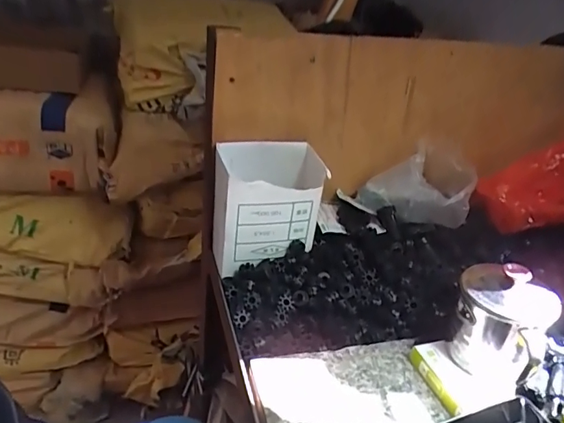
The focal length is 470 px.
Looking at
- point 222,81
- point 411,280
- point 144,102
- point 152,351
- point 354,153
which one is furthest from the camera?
point 152,351

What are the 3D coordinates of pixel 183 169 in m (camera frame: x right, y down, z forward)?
(-0.210, -0.090, 1.002)

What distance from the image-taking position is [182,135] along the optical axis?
3.452ft

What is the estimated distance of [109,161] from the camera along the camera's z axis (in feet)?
3.121

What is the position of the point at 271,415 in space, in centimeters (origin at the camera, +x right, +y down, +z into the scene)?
(-0.9, 17.5, 40.2)

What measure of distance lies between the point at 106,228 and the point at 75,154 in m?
0.234

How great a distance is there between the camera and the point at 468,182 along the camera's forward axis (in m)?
0.588

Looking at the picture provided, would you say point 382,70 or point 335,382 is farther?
point 382,70

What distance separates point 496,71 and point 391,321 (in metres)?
0.364

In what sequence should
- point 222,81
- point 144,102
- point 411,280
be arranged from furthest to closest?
1. point 144,102
2. point 411,280
3. point 222,81

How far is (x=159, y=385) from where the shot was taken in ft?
3.984

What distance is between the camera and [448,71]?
23.68 inches

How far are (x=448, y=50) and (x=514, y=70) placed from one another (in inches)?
4.45

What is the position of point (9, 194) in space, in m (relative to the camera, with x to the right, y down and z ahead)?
(-0.557, -0.034, 0.959)

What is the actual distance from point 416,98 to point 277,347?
14.31 inches

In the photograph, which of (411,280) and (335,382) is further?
(411,280)

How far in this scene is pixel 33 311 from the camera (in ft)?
3.822

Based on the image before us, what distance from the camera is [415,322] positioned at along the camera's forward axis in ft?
1.695

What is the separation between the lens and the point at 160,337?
4.216ft

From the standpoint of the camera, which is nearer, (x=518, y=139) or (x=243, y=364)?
(x=243, y=364)

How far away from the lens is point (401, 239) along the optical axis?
600 mm

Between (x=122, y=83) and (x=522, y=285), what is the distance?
36.98 inches

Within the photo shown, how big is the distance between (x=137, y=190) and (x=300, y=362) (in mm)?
603
